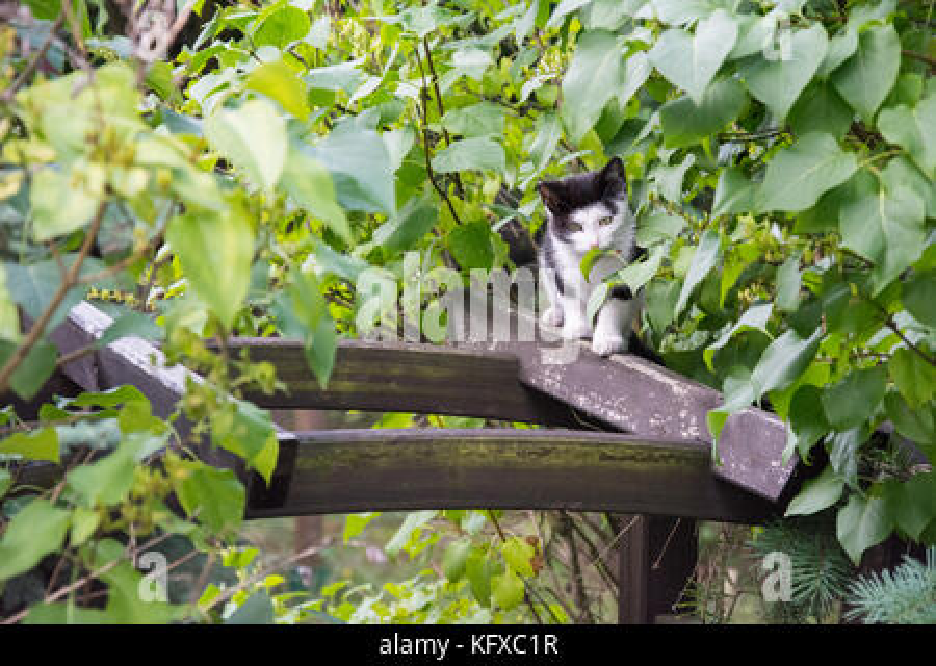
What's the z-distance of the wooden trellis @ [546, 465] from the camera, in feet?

~5.2 feet.

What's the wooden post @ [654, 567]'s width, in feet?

~0.3 feet.

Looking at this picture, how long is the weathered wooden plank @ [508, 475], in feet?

~1.6 feet.

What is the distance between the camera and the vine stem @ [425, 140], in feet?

~6.2 feet.

